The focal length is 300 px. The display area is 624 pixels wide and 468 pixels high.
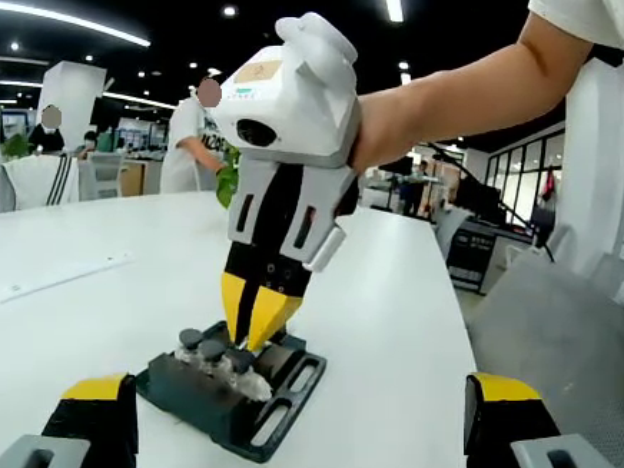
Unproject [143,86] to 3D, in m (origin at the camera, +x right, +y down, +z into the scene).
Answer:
(-3.580, -3.267, 5.279)

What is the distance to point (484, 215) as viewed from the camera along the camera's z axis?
2.999 metres

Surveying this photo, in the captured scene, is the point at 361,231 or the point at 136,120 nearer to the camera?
the point at 361,231

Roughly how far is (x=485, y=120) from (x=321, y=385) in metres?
0.292

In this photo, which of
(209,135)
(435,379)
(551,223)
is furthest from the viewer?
(551,223)

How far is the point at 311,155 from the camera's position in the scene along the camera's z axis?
0.180 metres

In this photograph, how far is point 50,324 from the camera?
0.796ft

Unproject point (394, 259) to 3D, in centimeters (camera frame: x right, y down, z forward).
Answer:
(22.9, 7.0, 81.7)

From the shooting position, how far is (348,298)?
505mm

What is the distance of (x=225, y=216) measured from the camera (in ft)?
3.295

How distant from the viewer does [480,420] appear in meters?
0.070

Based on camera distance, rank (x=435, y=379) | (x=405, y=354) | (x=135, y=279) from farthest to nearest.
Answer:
(x=135, y=279), (x=405, y=354), (x=435, y=379)

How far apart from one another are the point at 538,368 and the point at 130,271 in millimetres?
607

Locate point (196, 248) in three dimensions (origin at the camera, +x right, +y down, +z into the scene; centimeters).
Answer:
(-24.9, 2.9, 62.2)

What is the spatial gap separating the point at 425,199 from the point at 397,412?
4842mm

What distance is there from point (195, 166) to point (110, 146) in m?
2.828

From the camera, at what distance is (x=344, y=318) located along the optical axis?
1.398ft

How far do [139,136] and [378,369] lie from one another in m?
6.687

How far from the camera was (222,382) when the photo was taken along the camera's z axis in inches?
7.54

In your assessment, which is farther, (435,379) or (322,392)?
(435,379)

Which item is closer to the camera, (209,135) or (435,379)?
(435,379)

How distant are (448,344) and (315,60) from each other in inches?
15.72

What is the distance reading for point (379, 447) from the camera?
198 millimetres
